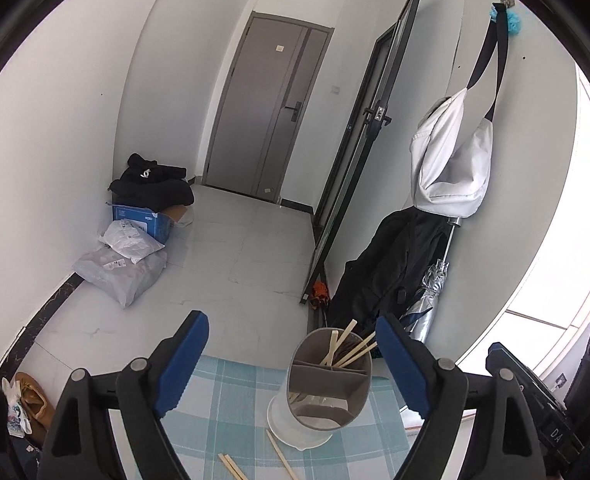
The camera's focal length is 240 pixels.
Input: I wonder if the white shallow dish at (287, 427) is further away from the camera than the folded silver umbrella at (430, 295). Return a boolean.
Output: False
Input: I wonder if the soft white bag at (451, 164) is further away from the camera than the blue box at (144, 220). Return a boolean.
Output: False
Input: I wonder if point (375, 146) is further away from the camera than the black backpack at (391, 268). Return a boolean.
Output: True
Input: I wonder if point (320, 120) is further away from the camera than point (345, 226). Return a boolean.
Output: True
